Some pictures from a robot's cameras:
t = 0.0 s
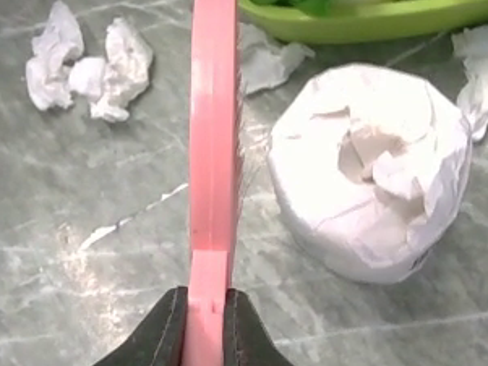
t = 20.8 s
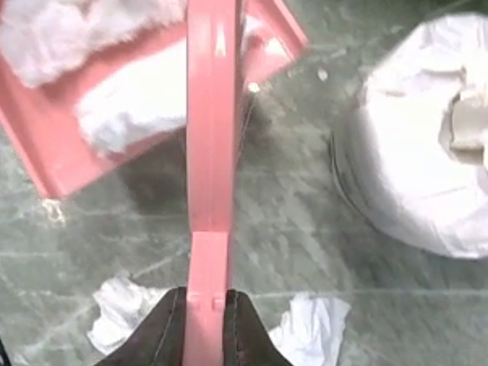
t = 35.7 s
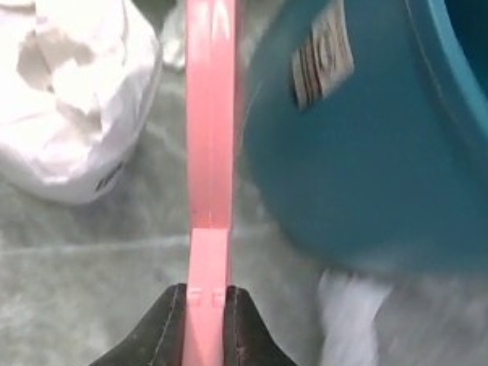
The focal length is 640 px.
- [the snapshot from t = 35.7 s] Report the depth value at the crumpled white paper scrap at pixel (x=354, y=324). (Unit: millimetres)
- 443 mm
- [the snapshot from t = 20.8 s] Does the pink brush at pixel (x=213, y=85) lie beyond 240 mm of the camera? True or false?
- false
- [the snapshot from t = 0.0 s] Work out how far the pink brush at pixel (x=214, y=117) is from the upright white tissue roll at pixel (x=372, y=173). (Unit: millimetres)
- 220 mm
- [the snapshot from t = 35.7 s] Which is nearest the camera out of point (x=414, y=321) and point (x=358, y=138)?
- point (x=358, y=138)
